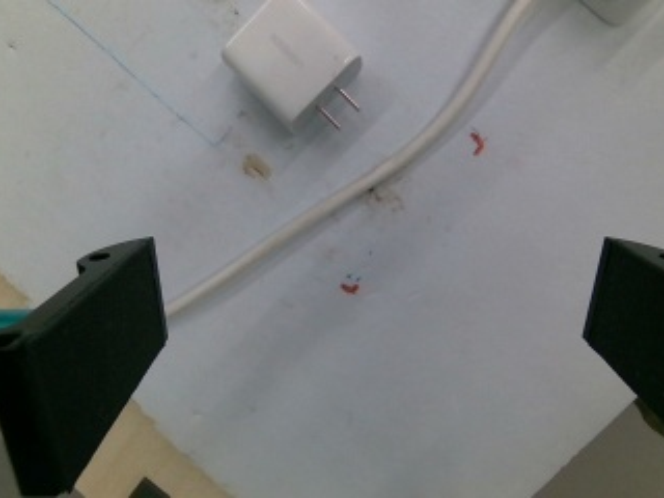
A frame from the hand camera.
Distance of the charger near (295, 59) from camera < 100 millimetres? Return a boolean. false
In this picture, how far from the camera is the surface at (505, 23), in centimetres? 21 centimetres
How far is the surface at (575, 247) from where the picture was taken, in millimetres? 223 millimetres
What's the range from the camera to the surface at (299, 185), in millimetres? 235 millimetres
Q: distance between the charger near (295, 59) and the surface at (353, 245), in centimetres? 9 centimetres
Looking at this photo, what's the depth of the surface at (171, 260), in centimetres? 24 centimetres
